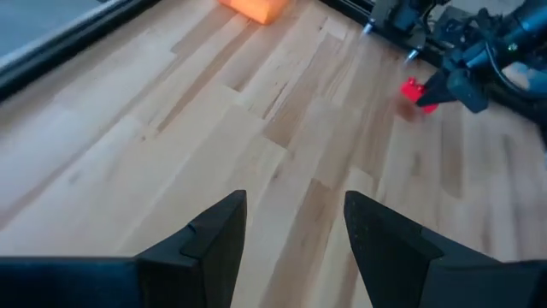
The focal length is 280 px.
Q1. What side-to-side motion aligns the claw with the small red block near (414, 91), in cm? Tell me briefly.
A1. Maybe 21.8 cm to the right.

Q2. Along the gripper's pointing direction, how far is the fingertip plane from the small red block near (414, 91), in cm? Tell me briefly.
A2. About 36.9 cm, forward only.

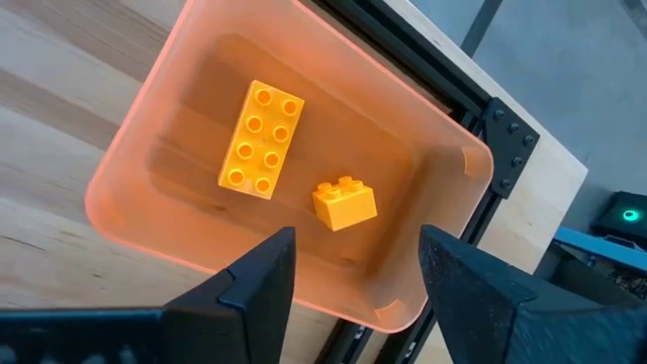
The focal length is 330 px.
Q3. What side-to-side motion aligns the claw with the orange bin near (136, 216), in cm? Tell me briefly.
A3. Maybe 10.7 cm to the left.

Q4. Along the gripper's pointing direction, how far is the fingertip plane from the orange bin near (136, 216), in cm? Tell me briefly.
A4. About 4.9 cm, forward only.

